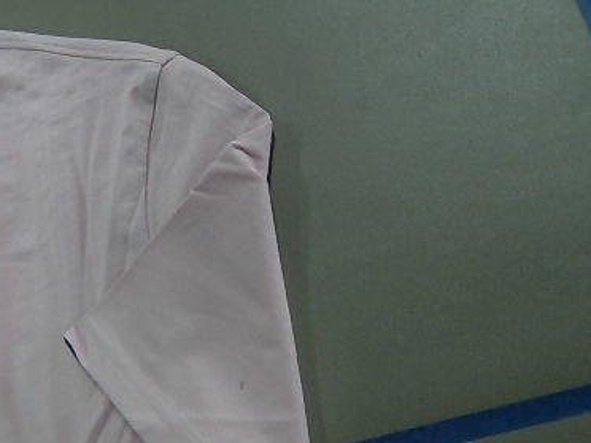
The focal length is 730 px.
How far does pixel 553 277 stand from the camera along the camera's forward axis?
0.312 meters

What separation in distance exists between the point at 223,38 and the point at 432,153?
0.126 m

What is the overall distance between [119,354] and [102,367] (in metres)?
0.011

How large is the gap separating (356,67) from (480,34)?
58 mm

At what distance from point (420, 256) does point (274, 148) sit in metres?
0.088

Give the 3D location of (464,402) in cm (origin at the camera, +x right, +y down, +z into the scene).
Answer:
(6.9, 7.4, 31.1)

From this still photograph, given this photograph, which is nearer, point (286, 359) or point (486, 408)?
point (486, 408)

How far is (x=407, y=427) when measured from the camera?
31.5cm

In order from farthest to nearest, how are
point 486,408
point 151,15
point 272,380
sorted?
point 151,15, point 272,380, point 486,408

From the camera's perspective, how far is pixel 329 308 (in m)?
0.334

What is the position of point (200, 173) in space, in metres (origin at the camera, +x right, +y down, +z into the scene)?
(-0.047, -0.024, 0.363)

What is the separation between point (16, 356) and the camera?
1.213 feet

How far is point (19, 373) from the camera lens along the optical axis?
36.7 centimetres

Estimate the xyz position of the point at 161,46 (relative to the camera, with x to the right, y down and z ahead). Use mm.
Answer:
(-72, -94, 388)

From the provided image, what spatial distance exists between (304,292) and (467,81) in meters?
0.122

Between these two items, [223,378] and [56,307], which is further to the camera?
[56,307]

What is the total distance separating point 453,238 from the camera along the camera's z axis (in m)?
0.326

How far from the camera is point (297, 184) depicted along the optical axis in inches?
13.80

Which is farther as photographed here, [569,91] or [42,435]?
[42,435]

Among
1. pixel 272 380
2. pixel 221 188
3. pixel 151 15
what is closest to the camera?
pixel 272 380

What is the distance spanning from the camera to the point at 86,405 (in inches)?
14.00

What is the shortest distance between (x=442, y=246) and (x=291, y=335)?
0.078 metres

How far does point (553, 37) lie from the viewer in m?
0.333
